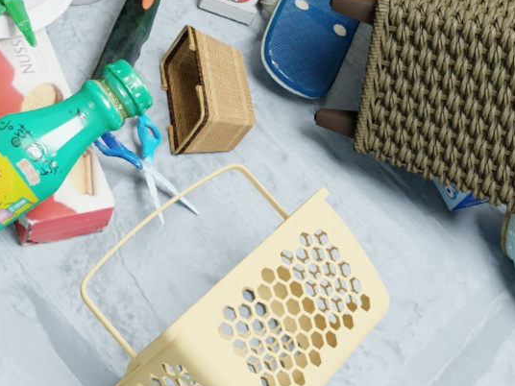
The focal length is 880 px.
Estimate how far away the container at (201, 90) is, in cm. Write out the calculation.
Edge pixels: (190, 25), (190, 153)
Physical size parallel to the image plane ≈ 11.8 cm
Size in pixels = 153 - 25 = 128 px
Depth = focal length * physical size / size in pixels = 880 * 11.8 / 128 = 81.1 cm
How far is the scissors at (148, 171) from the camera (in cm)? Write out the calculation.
Edge pixels: (95, 141), (197, 213)
Physical size parallel to the image plane ≈ 10.5 cm
Size in pixels = sqrt((197 - 95)^2 + (213 - 141)^2) = 125 px
Depth = focal length * physical size / size in pixels = 880 * 10.5 / 125 = 73.9 cm
